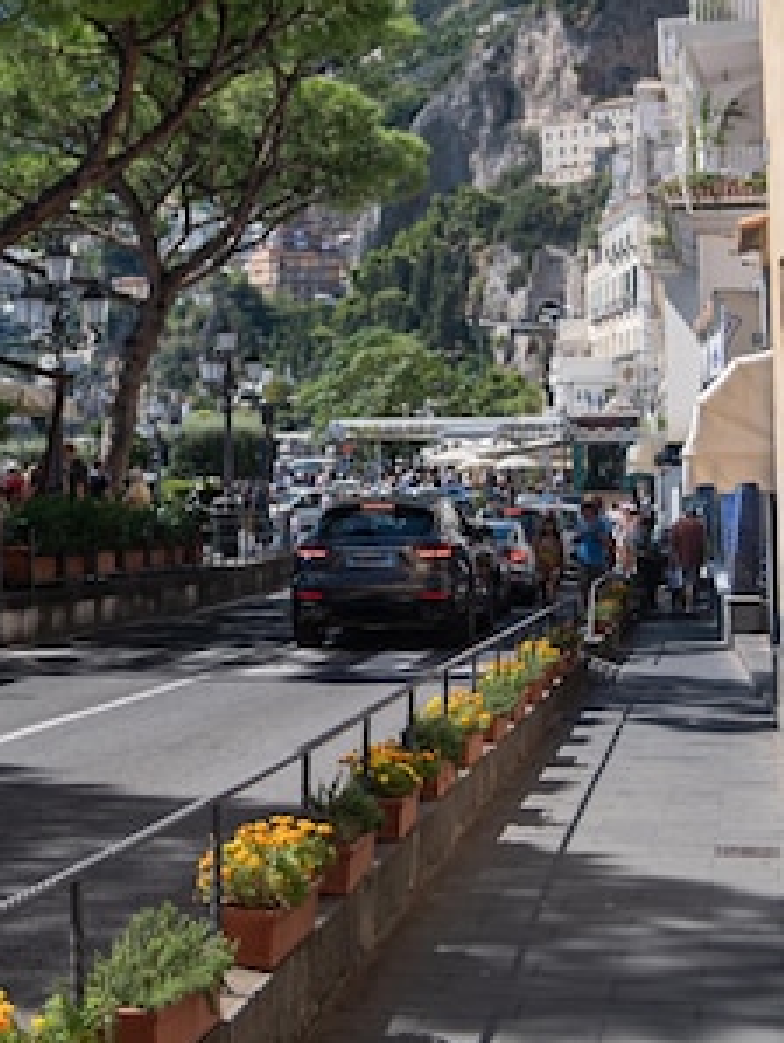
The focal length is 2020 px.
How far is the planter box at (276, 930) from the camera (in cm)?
621.5
